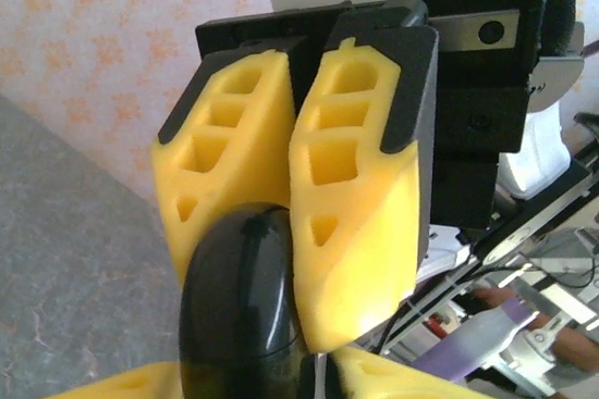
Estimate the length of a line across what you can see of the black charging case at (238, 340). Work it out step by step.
Real size ≈ 2.0 cm
Opposite edges: (179, 349), (299, 331)
Size in the image = √((299 - 179)² + (349 - 331)²) = 121 px
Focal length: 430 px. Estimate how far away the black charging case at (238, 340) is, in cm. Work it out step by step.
Depth = focal length · real size / size in the image = 430 · 2.0 / 121 = 7.1 cm
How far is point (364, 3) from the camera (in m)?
0.116
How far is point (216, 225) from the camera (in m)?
0.079
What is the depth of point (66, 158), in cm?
68.7
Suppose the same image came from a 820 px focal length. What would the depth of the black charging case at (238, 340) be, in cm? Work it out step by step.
Depth = focal length · real size / size in the image = 820 · 2.0 / 121 = 13.6 cm
